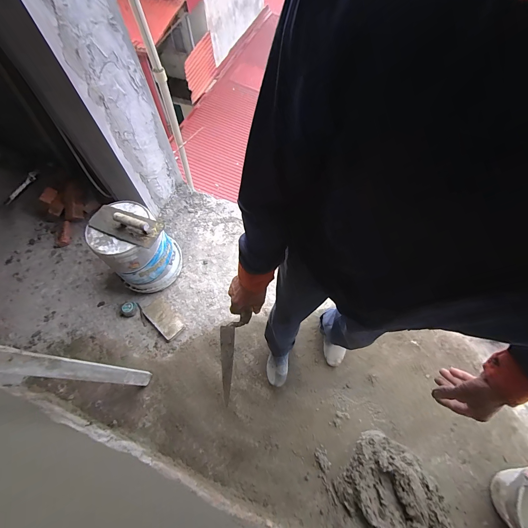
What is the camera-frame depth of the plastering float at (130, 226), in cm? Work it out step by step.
Opposite edges: (94, 213), (157, 238)
Real span across the view ≈ 25.9 cm
Span in the image = √((157 - 94)² + (238 - 213)²) = 68 px
Focal length ≈ 270 px
Depth = focal length · real span / span in the image = 270 · 25.9 / 68 = 102.8 cm
